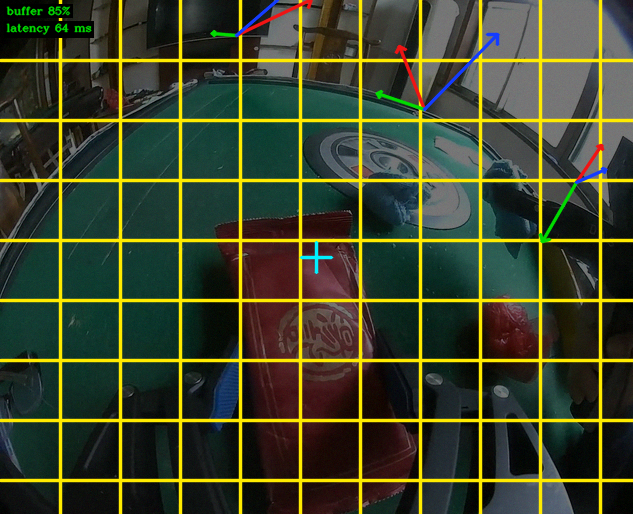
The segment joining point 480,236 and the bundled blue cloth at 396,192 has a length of 0.137 meters.
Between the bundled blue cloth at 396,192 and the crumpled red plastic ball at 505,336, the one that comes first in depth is the crumpled red plastic ball.
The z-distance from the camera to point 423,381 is 0.072 meters.
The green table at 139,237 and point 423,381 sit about 0.195 meters from each other.
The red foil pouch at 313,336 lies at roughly 0.100 meters from the camera.
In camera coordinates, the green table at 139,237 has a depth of 0.147 meters.
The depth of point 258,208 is 0.187 meters.
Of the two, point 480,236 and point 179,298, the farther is point 480,236.
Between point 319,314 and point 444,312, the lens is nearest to point 319,314.
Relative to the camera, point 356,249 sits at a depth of 0.179 meters.
